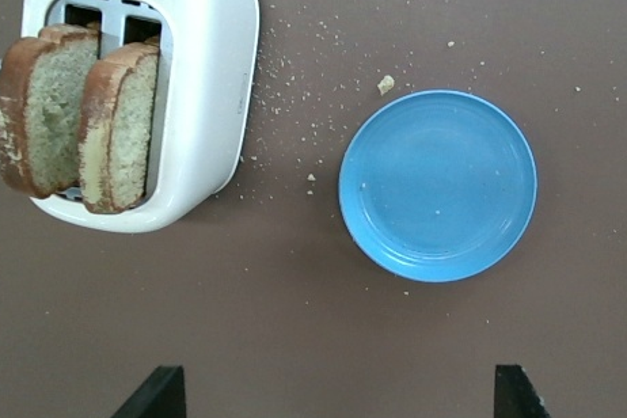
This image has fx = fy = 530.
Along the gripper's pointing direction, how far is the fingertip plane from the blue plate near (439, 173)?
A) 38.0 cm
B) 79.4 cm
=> A)
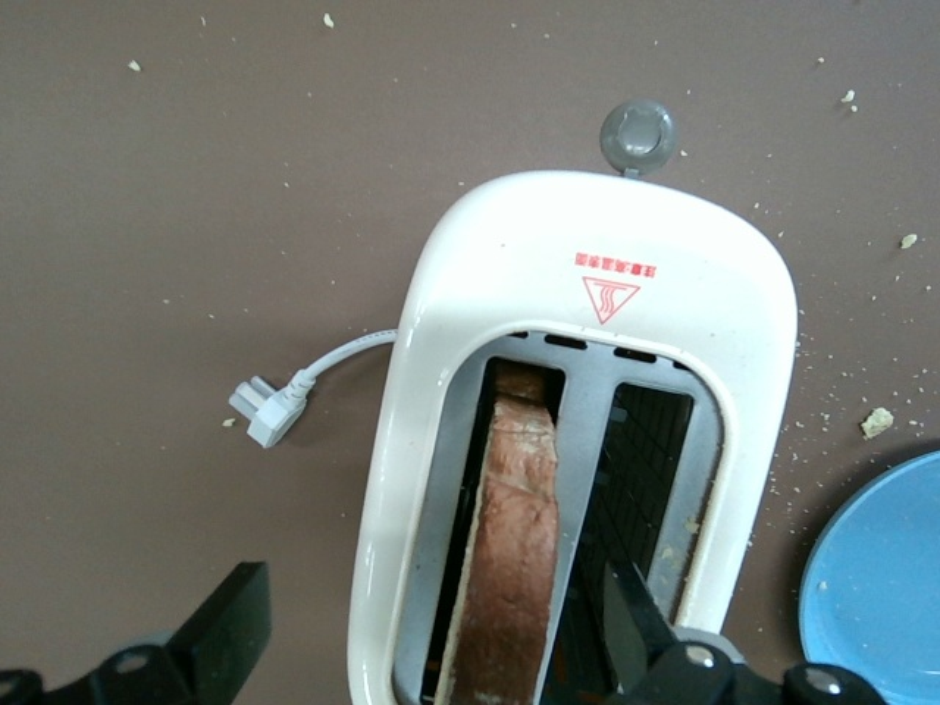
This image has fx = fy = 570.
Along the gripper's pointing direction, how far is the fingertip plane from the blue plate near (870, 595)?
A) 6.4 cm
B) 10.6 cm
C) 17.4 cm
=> C)
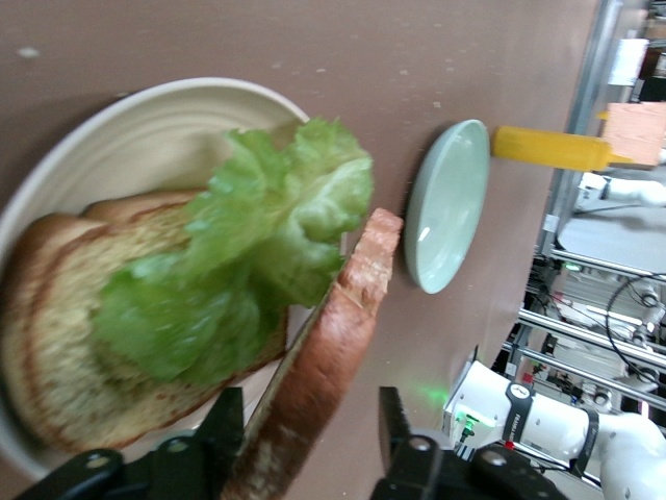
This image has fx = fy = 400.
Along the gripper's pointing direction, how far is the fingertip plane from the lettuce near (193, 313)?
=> 0.8 cm
